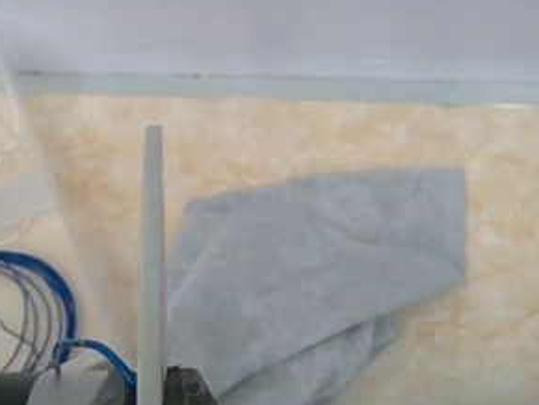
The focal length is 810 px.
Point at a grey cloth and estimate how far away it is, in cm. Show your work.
Location: (311, 253)
Edge pixels: (245, 190), (385, 344)
Size in pixels = sqrt((385 - 245)^2 + (344 - 190)^2) = 208 px
Actual size ≈ 13.9 cm
Distance from the camera = focal length * actual size / size in pixels = 810 * 13.9 / 208 = 54.1 cm
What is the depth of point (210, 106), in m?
0.623
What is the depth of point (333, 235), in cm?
54.0
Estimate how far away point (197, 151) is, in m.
0.608
